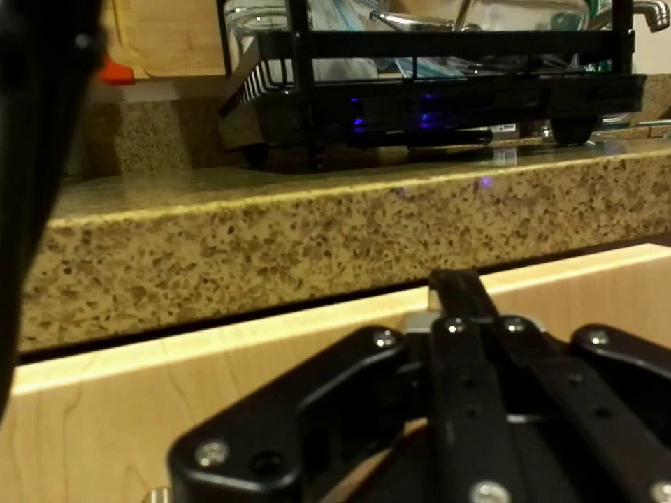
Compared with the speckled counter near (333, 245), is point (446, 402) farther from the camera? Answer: nope
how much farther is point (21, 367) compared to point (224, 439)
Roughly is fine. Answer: 62 mm
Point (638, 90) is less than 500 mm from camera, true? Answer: yep
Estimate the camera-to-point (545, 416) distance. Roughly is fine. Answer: 94 mm
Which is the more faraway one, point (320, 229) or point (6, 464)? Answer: point (320, 229)
